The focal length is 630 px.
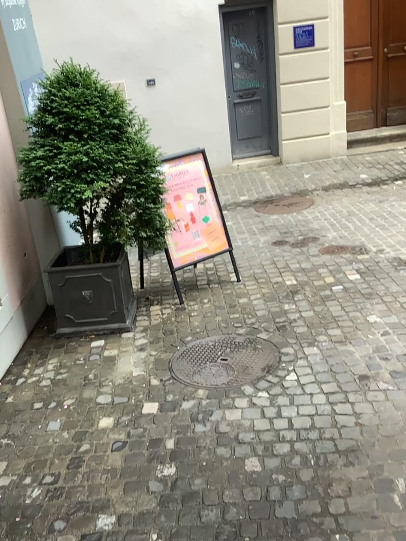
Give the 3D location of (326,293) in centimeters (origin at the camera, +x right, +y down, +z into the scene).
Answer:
(94, 18, 477)

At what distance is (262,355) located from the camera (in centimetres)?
403

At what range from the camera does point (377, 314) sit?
436 cm

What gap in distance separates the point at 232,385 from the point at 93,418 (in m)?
0.83

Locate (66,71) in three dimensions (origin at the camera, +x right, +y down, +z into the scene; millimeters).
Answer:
(-921, -1342, 4247)

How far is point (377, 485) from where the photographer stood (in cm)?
285

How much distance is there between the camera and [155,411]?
355cm

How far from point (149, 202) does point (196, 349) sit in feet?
3.83

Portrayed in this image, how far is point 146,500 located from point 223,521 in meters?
0.38

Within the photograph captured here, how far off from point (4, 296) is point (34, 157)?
3.18 ft

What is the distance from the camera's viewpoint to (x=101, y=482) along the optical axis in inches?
120

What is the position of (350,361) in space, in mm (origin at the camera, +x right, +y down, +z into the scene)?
(892, 552, 3828)

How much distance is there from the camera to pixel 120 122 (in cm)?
434

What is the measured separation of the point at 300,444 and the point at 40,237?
275cm

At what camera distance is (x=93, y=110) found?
419 cm

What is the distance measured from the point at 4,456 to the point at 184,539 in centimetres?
116

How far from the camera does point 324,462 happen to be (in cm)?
303

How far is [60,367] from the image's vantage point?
13.7 ft
